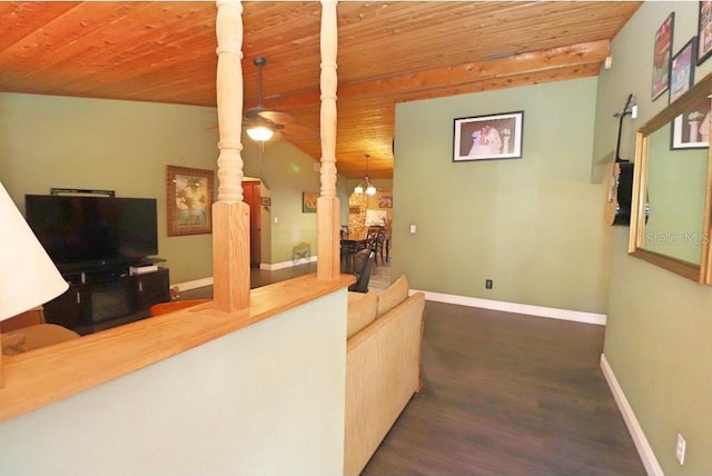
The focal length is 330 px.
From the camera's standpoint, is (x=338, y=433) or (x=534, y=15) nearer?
(x=338, y=433)

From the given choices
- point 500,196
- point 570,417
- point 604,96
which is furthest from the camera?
point 500,196

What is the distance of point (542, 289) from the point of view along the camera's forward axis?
14.2 ft

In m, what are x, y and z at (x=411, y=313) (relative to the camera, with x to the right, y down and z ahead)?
(0.37, 0.51, 2.26)

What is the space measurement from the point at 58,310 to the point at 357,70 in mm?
4391

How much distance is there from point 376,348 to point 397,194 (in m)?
3.75

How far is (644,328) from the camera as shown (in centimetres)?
201

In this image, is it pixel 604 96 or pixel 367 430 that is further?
pixel 604 96

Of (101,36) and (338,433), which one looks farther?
(101,36)

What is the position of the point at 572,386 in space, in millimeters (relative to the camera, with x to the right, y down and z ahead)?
(1680, 1153, 2600)

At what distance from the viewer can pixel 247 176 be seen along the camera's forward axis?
7000 millimetres

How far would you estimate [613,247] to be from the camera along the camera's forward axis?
9.18 feet

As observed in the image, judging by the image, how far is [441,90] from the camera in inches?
182

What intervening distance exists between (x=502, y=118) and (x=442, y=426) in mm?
3852

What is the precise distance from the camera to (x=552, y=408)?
2311mm

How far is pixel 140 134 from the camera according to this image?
188 inches

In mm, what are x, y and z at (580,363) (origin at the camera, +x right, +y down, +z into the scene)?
(2000, 1117, 2988)

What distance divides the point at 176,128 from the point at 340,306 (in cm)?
509

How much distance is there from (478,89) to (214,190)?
4.52 m

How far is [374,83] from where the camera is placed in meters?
4.71

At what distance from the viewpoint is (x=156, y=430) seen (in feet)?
2.34

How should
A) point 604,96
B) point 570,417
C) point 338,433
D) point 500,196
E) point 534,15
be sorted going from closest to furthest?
point 338,433 → point 570,417 → point 534,15 → point 604,96 → point 500,196

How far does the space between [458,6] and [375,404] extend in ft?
10.5
